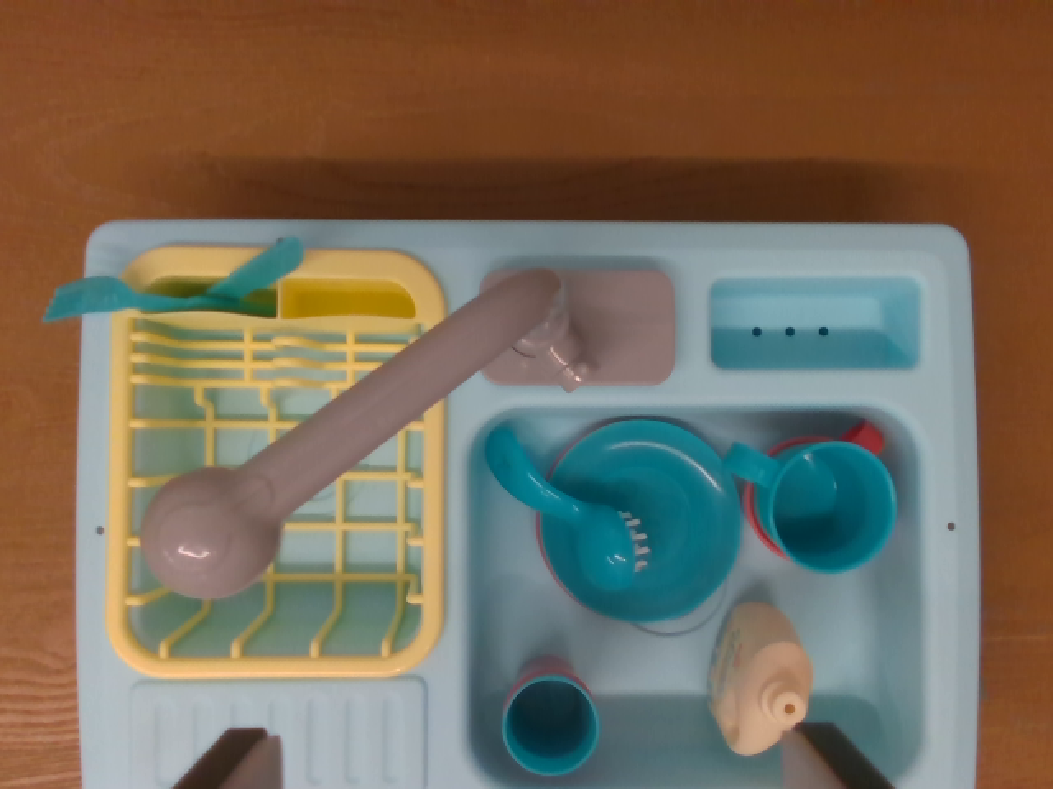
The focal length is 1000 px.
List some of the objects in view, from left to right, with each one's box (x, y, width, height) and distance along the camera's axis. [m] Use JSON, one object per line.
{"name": "light blue toy sink", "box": [77, 222, 902, 567], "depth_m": 0.483}
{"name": "yellow dish rack", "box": [105, 247, 341, 432], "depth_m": 0.490}
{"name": "gray toy faucet", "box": [141, 268, 448, 330], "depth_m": 0.239}
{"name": "teal plate", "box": [538, 419, 204, 204], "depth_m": 0.494}
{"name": "beige soap bottle", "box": [709, 603, 104, 153], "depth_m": 0.420}
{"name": "teal cup", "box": [724, 441, 173, 133], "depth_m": 0.478}
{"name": "red mug", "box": [742, 421, 142, 138], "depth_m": 0.467}

